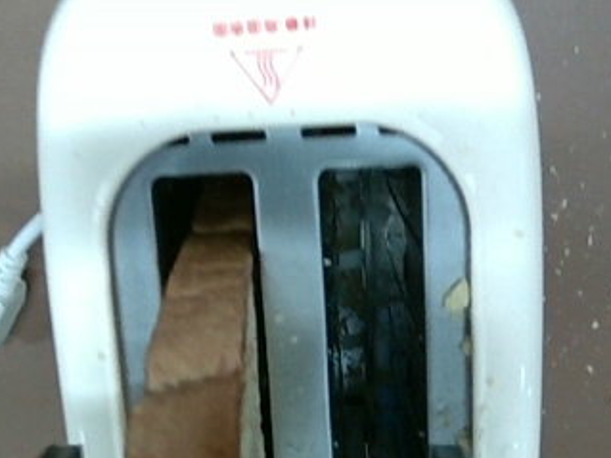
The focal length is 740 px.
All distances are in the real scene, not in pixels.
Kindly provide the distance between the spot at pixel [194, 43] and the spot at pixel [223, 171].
About 1.3 inches
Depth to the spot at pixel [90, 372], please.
About 7.5 inches
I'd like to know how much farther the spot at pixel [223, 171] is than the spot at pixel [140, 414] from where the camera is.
About 2.1 inches
